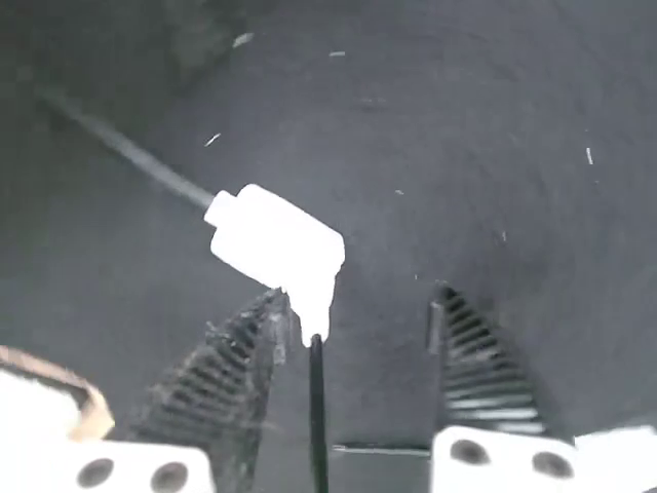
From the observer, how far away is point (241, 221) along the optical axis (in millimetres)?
200

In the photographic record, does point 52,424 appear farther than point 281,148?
Yes

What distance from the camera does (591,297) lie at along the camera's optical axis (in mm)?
226

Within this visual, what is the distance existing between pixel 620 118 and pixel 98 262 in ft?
0.748

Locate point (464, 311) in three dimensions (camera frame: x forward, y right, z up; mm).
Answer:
(117, 35, -18)

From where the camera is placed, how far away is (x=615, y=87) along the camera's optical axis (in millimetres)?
186

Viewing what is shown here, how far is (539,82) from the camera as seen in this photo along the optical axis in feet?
0.602

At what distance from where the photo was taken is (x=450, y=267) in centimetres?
21.4

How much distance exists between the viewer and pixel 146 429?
3.21 inches

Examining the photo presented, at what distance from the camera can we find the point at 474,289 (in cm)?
22.0

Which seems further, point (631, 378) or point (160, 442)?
point (631, 378)

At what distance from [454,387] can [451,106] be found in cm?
12.5

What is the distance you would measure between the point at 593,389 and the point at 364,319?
0.133 meters

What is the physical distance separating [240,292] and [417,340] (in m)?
0.089

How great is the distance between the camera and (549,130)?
0.191 meters

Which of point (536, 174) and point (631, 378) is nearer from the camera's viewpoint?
point (536, 174)

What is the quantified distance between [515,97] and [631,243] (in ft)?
0.304

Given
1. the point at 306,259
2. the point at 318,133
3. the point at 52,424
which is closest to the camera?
the point at 318,133

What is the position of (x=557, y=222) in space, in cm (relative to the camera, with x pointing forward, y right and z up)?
(20.8, 10.4, 0.7)

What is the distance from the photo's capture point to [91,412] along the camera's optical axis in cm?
23.6

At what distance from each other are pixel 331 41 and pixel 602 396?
0.230m

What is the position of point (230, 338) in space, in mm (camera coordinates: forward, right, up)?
(106, -21, -23)

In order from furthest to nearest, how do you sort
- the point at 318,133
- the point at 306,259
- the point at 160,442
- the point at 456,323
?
1. the point at 306,259
2. the point at 318,133
3. the point at 456,323
4. the point at 160,442
